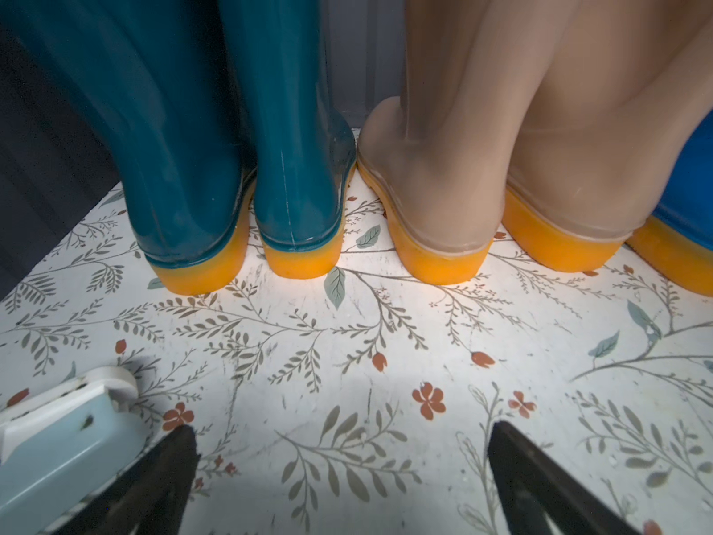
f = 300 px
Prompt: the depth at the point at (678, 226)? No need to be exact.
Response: About 20 centimetres from the camera.

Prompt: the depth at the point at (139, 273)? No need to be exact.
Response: About 21 centimetres from the camera.

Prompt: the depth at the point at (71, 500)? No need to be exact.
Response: About 11 centimetres from the camera.

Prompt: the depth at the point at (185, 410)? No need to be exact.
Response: About 15 centimetres from the camera.

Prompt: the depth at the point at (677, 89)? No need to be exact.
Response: About 14 centimetres from the camera.

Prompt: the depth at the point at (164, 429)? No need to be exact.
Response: About 14 centimetres from the camera.

